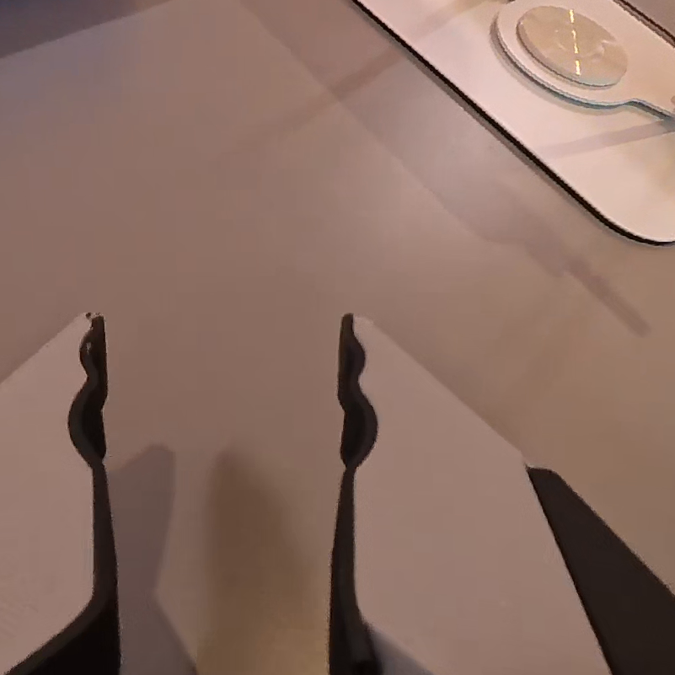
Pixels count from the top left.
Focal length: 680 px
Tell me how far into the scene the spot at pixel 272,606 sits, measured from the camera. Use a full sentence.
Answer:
The depth of the spot at pixel 272,606 is 18.8 cm.
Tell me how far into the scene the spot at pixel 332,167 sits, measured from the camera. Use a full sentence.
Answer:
The depth of the spot at pixel 332,167 is 30.2 cm.
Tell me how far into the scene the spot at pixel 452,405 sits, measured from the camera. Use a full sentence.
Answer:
The depth of the spot at pixel 452,405 is 10.9 cm.
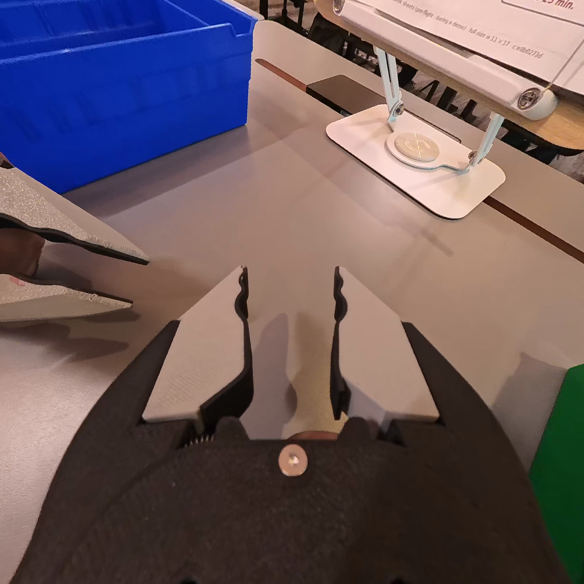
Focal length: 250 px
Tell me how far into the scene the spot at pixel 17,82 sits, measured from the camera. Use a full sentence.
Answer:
The depth of the spot at pixel 17,82 is 17.1 cm.
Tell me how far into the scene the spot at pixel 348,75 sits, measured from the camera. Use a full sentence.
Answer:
The depth of the spot at pixel 348,75 is 46.2 cm.
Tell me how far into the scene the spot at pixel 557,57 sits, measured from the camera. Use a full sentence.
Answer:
The depth of the spot at pixel 557,57 is 16.1 cm.
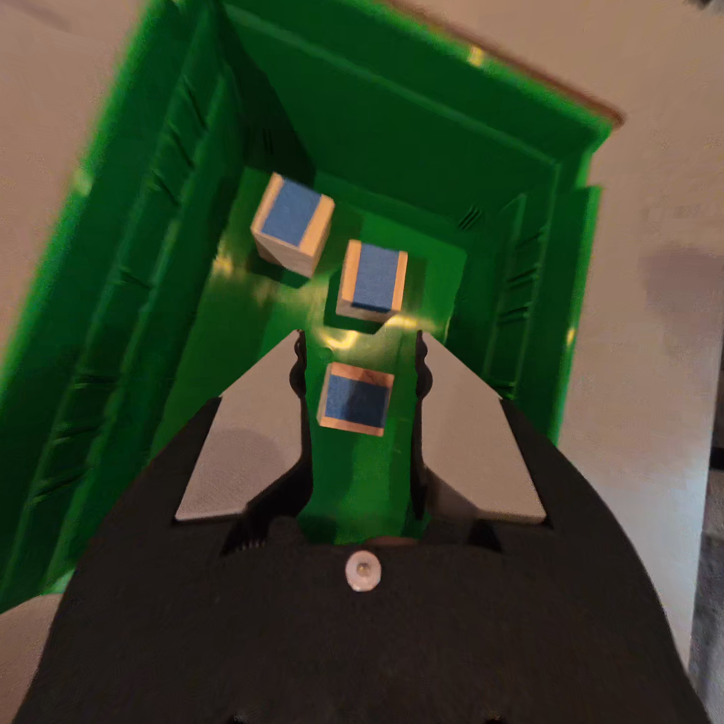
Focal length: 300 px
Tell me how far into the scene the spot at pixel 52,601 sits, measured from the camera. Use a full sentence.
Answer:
The depth of the spot at pixel 52,601 is 18.1 cm.
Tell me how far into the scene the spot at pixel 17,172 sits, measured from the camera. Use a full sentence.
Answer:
The depth of the spot at pixel 17,172 is 19.2 cm.
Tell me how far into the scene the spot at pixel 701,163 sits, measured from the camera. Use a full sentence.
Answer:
The depth of the spot at pixel 701,163 is 30.7 cm.
